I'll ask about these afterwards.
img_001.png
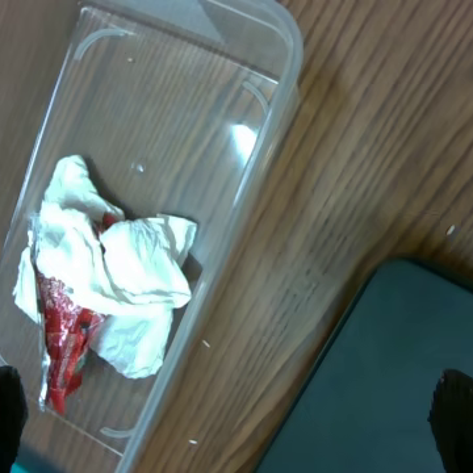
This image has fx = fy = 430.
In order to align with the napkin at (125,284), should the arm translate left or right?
left
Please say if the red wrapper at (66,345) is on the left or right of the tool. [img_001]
left
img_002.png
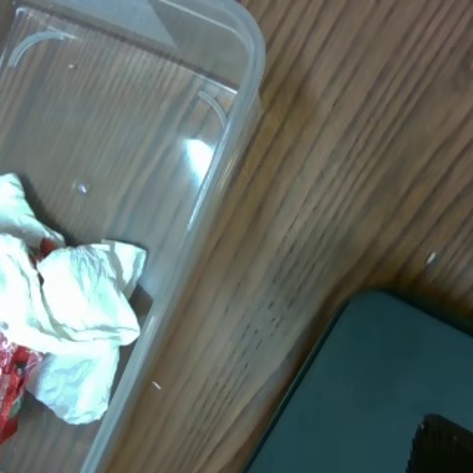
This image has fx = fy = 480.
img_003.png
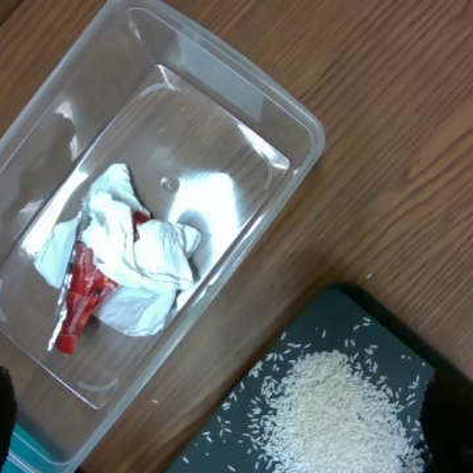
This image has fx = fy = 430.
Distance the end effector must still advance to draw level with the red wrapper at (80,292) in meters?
0.234 metres
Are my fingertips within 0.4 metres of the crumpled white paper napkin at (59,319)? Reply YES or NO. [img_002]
YES
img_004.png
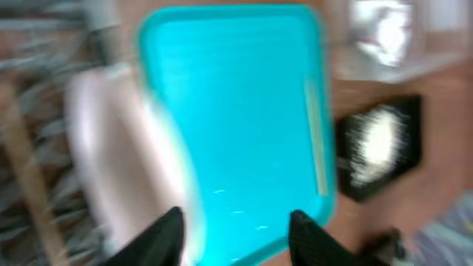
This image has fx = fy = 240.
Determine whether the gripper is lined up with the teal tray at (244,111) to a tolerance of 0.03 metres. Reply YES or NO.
NO
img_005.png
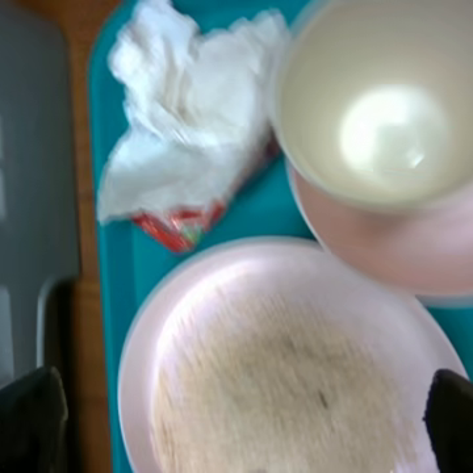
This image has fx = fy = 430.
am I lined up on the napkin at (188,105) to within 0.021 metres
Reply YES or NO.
NO
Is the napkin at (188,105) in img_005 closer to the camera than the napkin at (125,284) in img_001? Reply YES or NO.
YES
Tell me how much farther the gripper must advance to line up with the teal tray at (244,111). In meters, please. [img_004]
0.285 metres
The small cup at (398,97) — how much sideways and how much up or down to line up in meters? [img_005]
0.072 metres right; 0.047 metres up
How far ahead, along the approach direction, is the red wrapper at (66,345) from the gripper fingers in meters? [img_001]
0.153 metres
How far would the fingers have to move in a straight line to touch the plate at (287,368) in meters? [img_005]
0.140 metres
